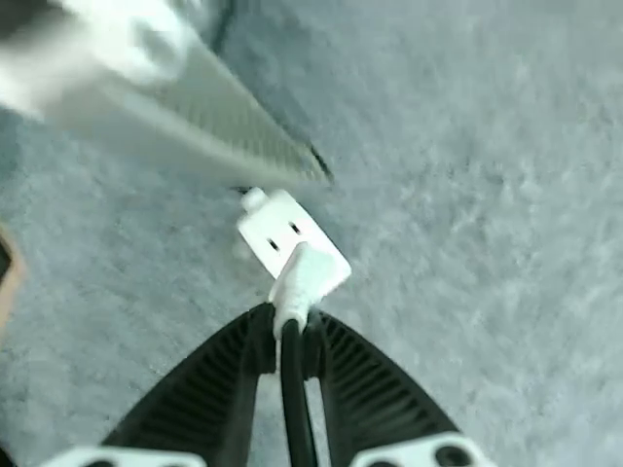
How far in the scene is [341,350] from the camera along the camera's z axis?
0.109 m

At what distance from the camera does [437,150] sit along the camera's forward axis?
0.726 feet

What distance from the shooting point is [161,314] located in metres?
0.203

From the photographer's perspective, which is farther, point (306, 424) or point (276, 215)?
point (276, 215)

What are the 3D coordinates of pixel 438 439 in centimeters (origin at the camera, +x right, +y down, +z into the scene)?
(2.1, 3.7, 7.9)

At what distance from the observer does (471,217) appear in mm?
223

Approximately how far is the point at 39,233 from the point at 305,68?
143mm

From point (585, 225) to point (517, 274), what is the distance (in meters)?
0.047

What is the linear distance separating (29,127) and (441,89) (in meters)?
0.194

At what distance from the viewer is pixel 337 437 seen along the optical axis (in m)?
0.085

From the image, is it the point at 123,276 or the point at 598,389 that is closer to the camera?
the point at 123,276

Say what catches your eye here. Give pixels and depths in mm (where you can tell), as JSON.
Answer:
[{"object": "grey tabletop", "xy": [488, 147], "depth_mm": 225}, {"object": "white two-prong plug", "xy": [303, 275]}, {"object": "white outlet socket", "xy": [277, 233], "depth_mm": 192}]

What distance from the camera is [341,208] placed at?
0.214 metres

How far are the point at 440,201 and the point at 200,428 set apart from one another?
169 millimetres

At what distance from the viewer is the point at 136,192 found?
0.202 meters

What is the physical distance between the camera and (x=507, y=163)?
0.743 ft

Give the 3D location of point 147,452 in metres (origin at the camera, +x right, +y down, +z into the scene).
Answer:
(-0.029, 0.037, 0.074)

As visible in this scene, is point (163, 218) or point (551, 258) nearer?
point (163, 218)
